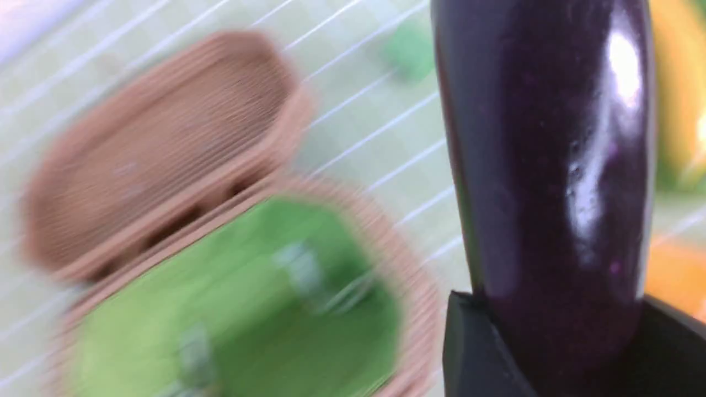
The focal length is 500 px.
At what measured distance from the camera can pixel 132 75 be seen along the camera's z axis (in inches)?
19.90

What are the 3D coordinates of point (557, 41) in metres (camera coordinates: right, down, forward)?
(0.030, -0.024, 0.075)

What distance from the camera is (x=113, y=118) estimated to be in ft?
1.484

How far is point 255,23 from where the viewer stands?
0.493 m

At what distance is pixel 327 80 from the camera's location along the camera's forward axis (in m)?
0.464

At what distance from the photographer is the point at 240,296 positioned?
0.393 metres

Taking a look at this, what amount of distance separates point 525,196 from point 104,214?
41.4 cm

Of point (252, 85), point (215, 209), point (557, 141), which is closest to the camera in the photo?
point (557, 141)

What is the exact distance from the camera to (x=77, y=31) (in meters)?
0.531

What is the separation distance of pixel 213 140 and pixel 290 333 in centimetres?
17.4

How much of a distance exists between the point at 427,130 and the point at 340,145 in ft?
0.259

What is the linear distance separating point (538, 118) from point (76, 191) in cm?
44.9

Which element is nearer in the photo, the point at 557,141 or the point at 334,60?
the point at 557,141

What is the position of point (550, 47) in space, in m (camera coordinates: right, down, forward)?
(0.029, -0.024, 0.075)

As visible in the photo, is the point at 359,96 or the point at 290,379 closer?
the point at 290,379

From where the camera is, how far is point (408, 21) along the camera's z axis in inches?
17.85

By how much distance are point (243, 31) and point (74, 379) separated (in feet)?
0.976

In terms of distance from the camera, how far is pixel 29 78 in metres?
0.532

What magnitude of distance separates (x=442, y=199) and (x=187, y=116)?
0.764 feet

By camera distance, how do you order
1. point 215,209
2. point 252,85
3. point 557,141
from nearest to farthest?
point 557,141 → point 215,209 → point 252,85

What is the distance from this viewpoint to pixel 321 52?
47.0 cm

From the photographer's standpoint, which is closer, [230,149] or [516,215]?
[516,215]

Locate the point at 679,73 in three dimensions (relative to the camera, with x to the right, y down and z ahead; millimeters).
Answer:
(229, -93, 355)
